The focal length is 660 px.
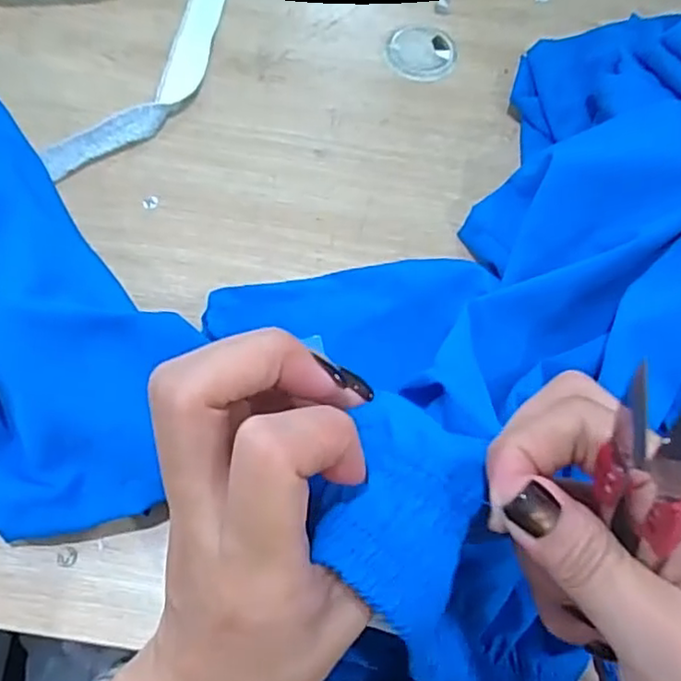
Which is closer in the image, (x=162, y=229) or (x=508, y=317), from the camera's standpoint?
(x=508, y=317)

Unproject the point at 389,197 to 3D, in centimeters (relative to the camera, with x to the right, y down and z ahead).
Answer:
(3.9, -11.2, 51.4)

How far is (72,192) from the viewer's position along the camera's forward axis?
1.622 ft

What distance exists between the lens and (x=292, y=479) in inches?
6.03

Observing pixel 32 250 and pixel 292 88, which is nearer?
pixel 32 250

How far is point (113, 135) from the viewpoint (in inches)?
20.12

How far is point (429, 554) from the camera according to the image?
0.622ft

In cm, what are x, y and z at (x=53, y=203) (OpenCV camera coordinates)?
(-20.9, -10.0, 47.8)

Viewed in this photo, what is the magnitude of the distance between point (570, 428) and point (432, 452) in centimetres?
4.0

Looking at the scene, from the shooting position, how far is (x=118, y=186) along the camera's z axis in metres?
0.502

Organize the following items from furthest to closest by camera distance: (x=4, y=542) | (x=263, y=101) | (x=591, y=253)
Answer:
(x=263, y=101), (x=591, y=253), (x=4, y=542)

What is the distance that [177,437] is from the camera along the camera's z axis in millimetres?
160

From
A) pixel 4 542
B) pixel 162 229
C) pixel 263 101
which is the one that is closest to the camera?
pixel 4 542

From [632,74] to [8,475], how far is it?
50.9cm

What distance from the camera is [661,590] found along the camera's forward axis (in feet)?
0.541

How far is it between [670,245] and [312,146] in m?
0.276

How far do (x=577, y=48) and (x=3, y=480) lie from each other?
52.4 centimetres

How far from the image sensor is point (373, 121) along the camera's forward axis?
54.3cm

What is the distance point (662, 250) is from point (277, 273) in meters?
0.257

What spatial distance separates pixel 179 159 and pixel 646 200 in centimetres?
34.2

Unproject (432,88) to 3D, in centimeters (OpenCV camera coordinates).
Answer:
(7.9, -21.7, 56.3)

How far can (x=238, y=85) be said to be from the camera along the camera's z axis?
54.8 centimetres

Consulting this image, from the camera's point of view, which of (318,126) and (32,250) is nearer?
(32,250)
